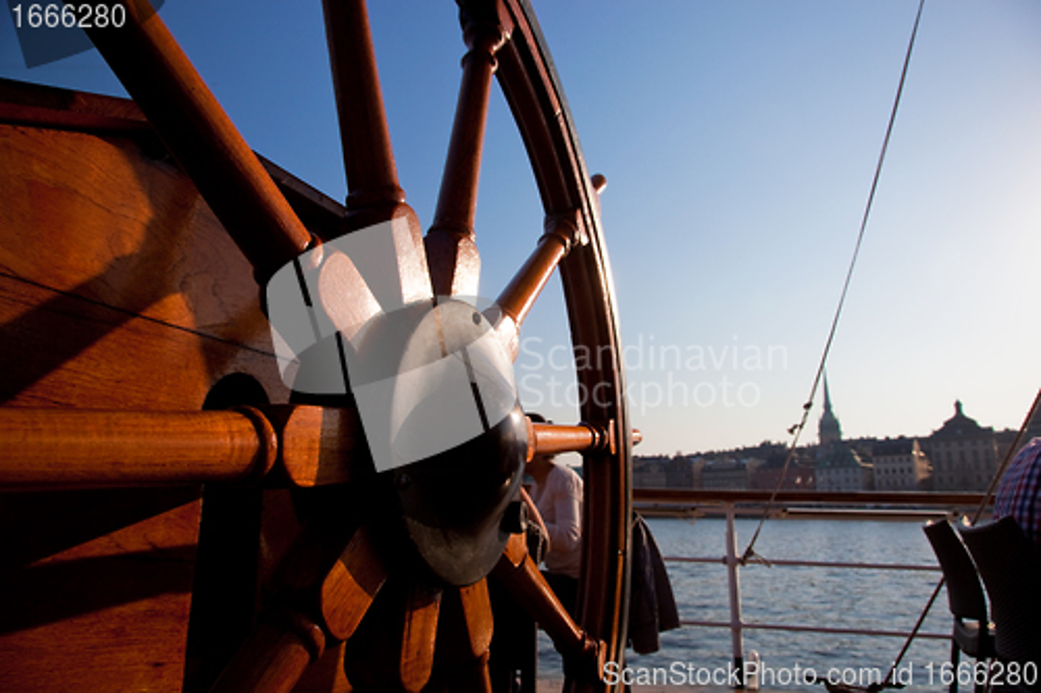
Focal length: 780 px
1. At what distance from the camera does the deck railing seen at (800, 510) appear?
3.93 metres
